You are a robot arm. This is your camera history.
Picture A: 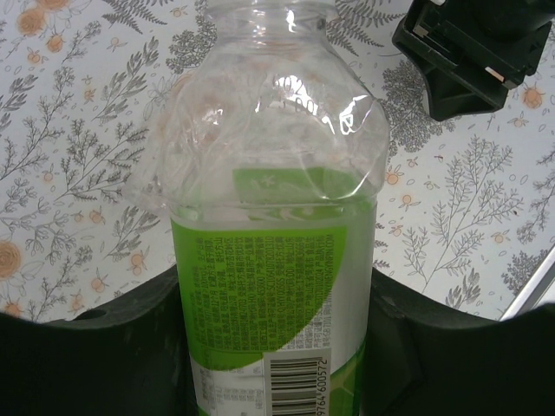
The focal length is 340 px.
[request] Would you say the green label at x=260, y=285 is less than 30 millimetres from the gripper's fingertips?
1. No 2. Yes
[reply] 1
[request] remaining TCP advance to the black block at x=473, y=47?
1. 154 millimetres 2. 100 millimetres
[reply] 1
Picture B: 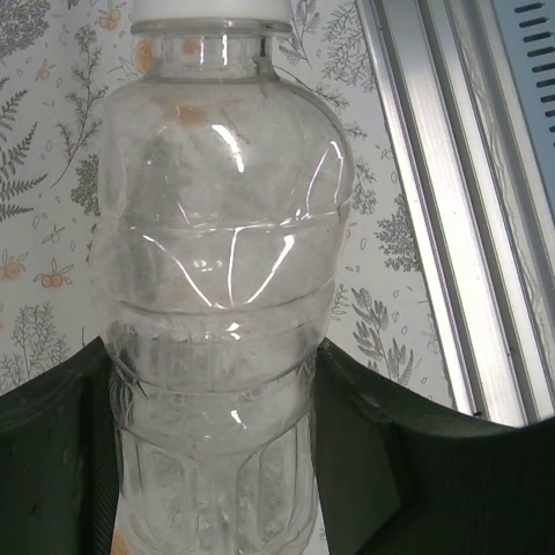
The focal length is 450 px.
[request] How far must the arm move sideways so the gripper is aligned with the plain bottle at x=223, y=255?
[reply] right by 1 millimetre
